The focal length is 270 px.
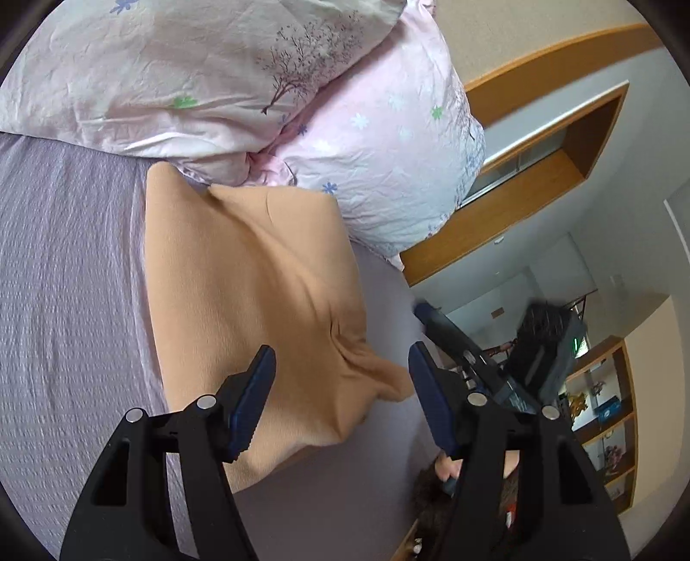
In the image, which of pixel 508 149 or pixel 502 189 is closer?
pixel 508 149

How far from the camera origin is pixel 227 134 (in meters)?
0.212

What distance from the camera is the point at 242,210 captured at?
21.5 centimetres

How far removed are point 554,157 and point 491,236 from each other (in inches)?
32.92

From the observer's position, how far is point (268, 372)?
106mm

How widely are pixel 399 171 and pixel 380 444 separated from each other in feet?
1.222

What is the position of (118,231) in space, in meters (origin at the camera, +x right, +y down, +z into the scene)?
(-0.170, -0.037, 0.144)

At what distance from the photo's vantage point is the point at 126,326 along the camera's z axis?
124 millimetres

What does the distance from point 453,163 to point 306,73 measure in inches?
12.22

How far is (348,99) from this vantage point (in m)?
0.281

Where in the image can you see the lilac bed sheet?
[64, 302]

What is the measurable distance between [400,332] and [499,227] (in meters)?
1.485

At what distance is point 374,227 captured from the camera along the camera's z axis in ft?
1.606

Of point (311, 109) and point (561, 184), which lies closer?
point (311, 109)

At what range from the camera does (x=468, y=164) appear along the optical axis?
0.458m

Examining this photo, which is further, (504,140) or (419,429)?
(504,140)

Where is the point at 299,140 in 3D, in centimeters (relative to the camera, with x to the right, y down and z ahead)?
(-5.8, -18.5, 31.4)

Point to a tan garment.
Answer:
[254, 294]

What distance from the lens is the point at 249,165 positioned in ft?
0.958
